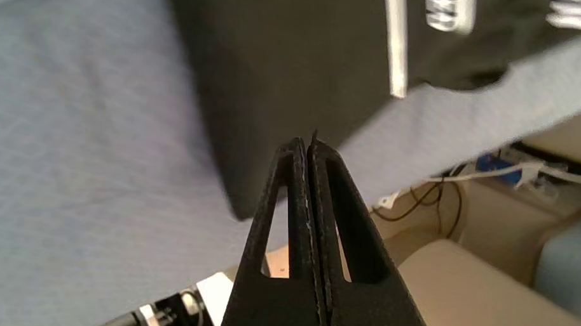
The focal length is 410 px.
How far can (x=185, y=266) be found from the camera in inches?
9.74

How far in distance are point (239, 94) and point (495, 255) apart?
1.285 meters

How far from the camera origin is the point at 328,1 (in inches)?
6.04

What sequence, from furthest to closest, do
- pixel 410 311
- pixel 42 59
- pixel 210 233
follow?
pixel 210 233
pixel 42 59
pixel 410 311

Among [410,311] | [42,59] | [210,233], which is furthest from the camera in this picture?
[210,233]

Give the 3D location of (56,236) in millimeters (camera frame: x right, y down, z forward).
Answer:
(-110, 35, 186)

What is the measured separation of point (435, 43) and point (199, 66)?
0.098m

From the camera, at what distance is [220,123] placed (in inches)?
7.02

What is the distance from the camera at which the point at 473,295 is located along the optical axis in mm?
1023

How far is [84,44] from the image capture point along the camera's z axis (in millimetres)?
162

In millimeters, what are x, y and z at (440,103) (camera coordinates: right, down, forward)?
(107, -42, 296)

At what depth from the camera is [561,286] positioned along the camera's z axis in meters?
1.055

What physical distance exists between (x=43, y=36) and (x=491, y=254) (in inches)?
53.08

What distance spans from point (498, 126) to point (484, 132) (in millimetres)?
17

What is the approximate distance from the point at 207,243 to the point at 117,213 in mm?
64

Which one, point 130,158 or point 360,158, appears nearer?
point 130,158

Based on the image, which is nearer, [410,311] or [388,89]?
[410,311]

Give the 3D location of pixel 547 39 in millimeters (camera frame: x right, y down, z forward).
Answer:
(122, -58, 197)

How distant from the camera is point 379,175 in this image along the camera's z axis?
0.304 meters

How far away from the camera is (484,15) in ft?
0.582

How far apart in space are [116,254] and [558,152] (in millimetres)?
1223

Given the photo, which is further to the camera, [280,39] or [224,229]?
[224,229]

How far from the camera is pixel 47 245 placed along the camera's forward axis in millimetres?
185
